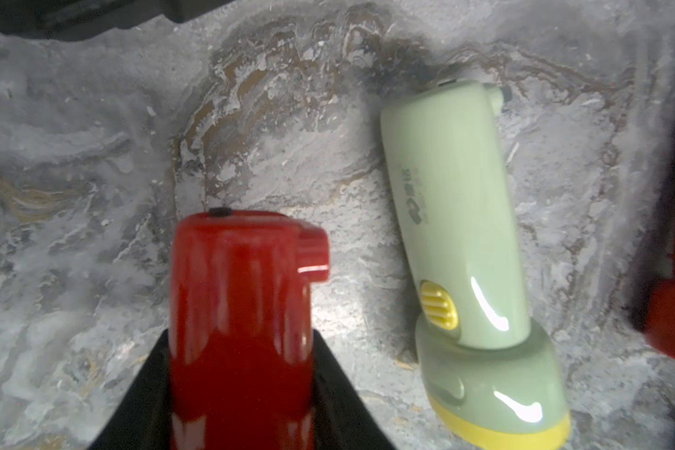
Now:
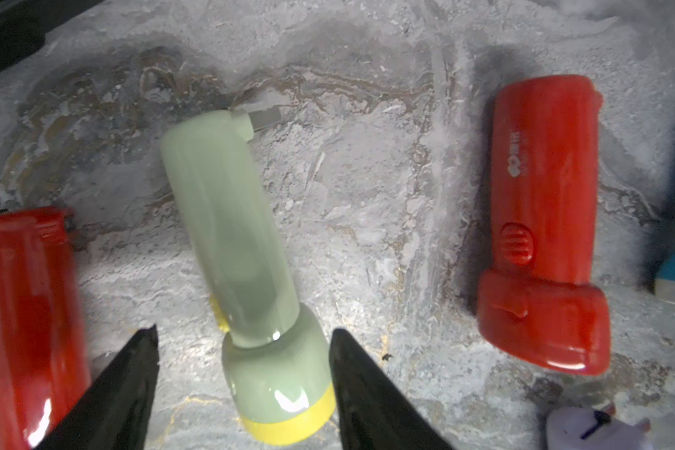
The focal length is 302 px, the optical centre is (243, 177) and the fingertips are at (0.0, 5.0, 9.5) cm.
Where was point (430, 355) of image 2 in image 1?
[588, 366]
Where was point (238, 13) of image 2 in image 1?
out of view
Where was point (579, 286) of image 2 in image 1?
out of view
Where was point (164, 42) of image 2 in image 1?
out of view
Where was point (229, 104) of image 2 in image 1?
[432, 78]
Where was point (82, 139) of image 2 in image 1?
[276, 99]
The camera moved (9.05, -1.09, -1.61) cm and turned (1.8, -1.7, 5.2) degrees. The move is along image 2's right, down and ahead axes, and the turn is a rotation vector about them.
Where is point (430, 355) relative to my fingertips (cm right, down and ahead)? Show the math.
Match in image 1: (588, 366)
Lens distortion: small
Without the rotation = (588, 366) rotated by (-1.8, 1.7, -5.2) degrees = (634, 352)
Parallax in x = 634 - 430 = 204 px
Pixels from centre = 634 - 243 = 391 px
Depth = (focal length * move right - pixels from centre * move ahead) / parallax = (302 * 9.05 - 391 * (-1.61)) / 204 = (2733.1 - (-629.51)) / 204 = 3362.61 / 204 = 16.5 cm
Right of the camera: about 10.2 cm
Down from the camera: about 9.2 cm
Offset = (right, down, depth) - fingertips = (10.2, 9.2, 16.5) - (0.0, 5.0, 9.5) = (10.2, 4.2, 7.0) cm
Between the fingers? no
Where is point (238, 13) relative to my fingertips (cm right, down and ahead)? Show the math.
Match in image 1: out of view, so can't triangulate
Depth: about 14.6 cm
Right of the camera: about -0.2 cm
Down from the camera: about -7.4 cm
Offset = (right, down, depth) - fingertips = (-0.2, -7.4, 14.6) - (0.0, 5.0, 9.5) = (-0.2, -12.4, 5.1) cm
Between the fingers? no
